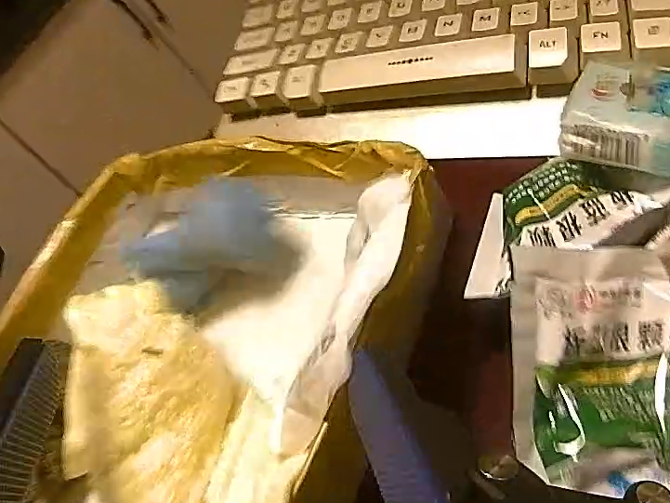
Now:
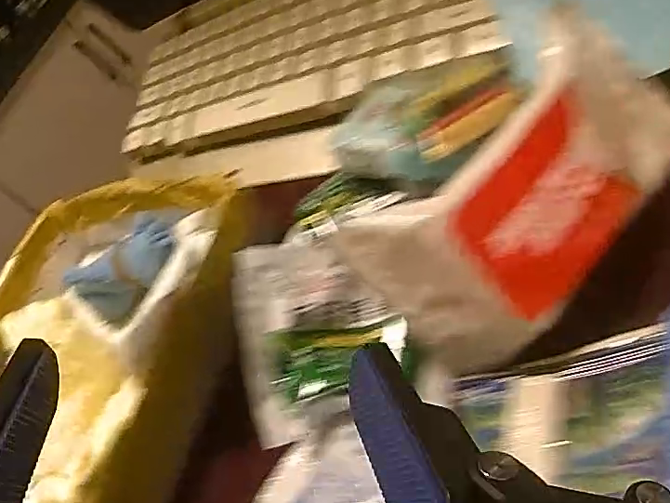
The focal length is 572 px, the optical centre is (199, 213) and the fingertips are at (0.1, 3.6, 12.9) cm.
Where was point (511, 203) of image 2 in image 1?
out of view
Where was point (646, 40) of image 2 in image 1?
out of view
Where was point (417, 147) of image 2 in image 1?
out of view
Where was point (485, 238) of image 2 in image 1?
out of view
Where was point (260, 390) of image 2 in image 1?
[527, 439]
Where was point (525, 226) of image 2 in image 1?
out of view
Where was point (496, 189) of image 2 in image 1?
out of view
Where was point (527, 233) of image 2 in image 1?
out of view
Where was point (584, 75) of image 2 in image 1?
out of view
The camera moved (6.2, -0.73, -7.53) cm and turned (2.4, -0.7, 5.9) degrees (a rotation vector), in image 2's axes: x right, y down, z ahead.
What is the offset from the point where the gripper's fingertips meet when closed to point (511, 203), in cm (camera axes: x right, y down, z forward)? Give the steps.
In image 1: out of view, so can't triangulate
Depth ~ 13.7 cm
Right of the camera ~ 8.4 cm
Down from the camera ~ -0.3 cm
Offset = (right, down, depth) - fingertips = (8.4, -0.3, 13.7) - (0.1, 3.6, 12.9) = (8.3, -3.9, 0.8) cm
Between the fingers? no
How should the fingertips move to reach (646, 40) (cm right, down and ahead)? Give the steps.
In image 1: out of view, so can't triangulate
Depth ~ 14.7 cm
Right of the camera ~ 15.6 cm
Down from the camera ~ -6.1 cm
Offset = (right, down, depth) - fingertips = (15.6, -6.1, 14.7) - (0.1, 3.6, 12.9) = (15.5, -9.7, 1.8) cm
Between the fingers? no
